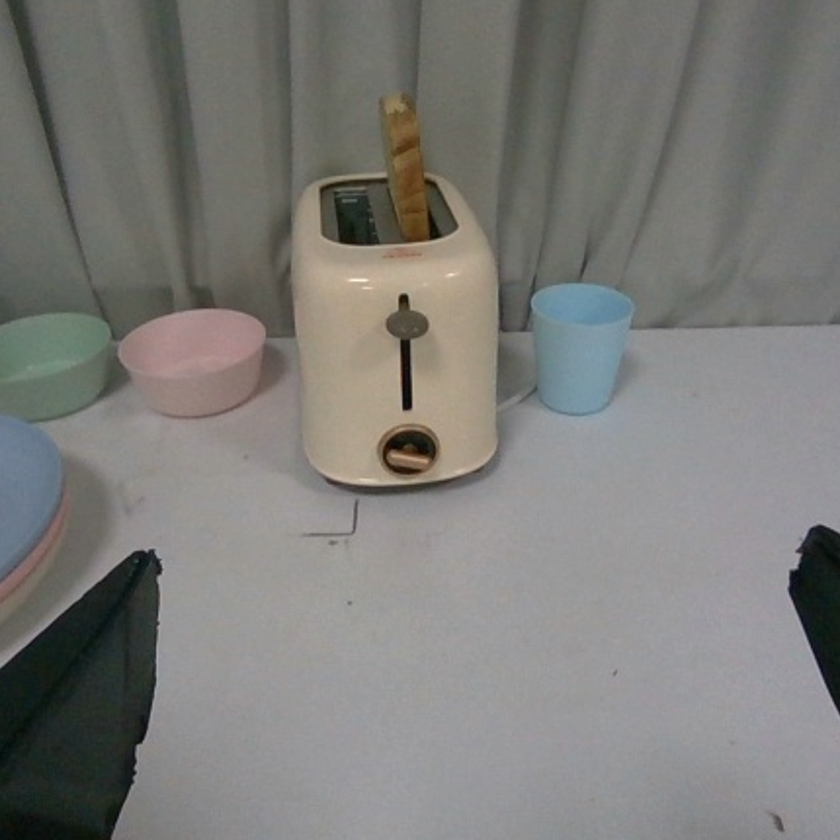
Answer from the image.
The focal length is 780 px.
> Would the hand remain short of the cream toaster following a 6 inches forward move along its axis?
Yes
